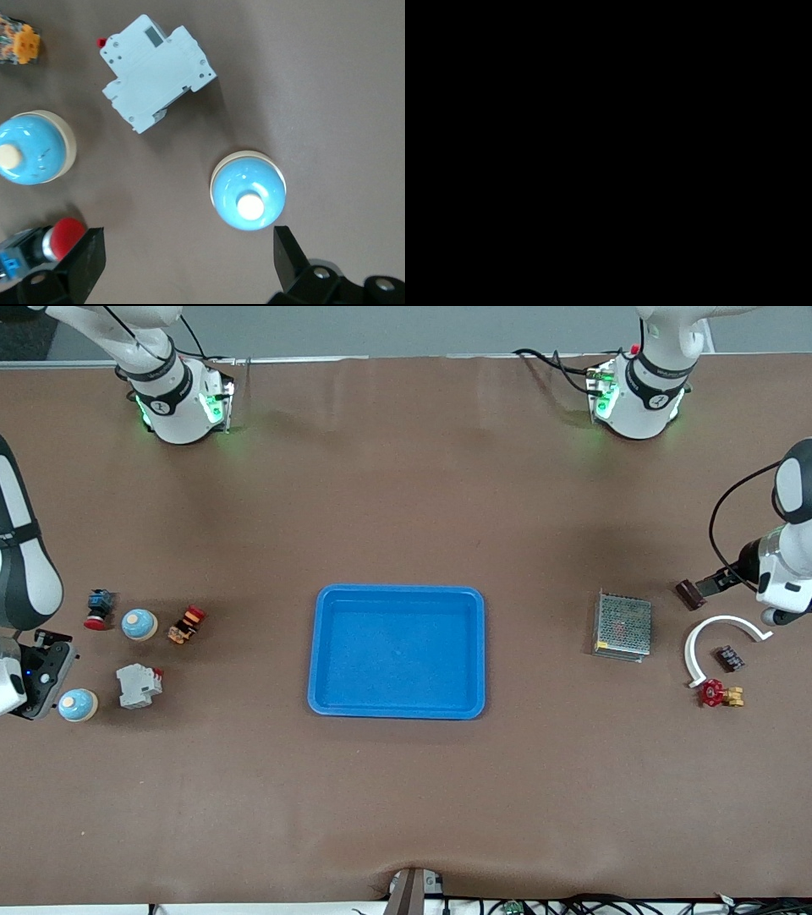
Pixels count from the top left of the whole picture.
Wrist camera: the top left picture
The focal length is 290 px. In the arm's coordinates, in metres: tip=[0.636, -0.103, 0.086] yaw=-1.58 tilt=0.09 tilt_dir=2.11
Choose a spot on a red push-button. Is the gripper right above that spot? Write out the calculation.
Red push-button: pixel (54, 241)
Going straight down, the gripper lands at: (202, 177)
Gap right in the image: about -0.122 m
Gap up in the image: about -0.045 m
Image right, in the arm's axes = (cos(yaw), sin(yaw)) = (cos(-1.58), sin(-1.58)) = (-0.009, -1.000)
Image up, in the arm's axes = (-sin(yaw), cos(yaw)) = (1.000, -0.009)
Move = gap right * image right + gap up * image up = -0.122 * (-0.009, -1.000) + (-0.045) * (1.000, -0.009) = (-0.044, 0.122) m
Goal = tip + move = (0.636, -0.103) + (-0.044, 0.122) = (0.592, 0.019) m
Length of the move = sqrt((-0.044)^2 + 0.122^2) = 0.130 m
Lined up (within 0.02 m)? 0.130 >= 0.02, so no
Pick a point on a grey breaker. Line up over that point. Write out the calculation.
Grey breaker: pixel (158, 71)
Going straight down, the gripper lands at: (202, 177)
Gap right in the image: about -0.028 m
Gap up in the image: about 0.092 m
Image right, in the arm's axes = (cos(yaw), sin(yaw)) = (cos(-1.58), sin(-1.58)) = (-0.009, -1.000)
Image up, in the arm's axes = (-sin(yaw), cos(yaw)) = (1.000, -0.009)
Move = gap right * image right + gap up * image up = -0.028 * (-0.009, -1.000) + 0.092 * (1.000, -0.009) = (0.092, 0.027) m
Goal = tip + move = (0.636, -0.103) + (0.092, 0.027) = (0.728, -0.076) m
Length of the move = sqrt(0.092^2 + 0.027^2) = 0.096 m
Lined up before moving (within 0.02 m)? 0.096 >= 0.02, so no
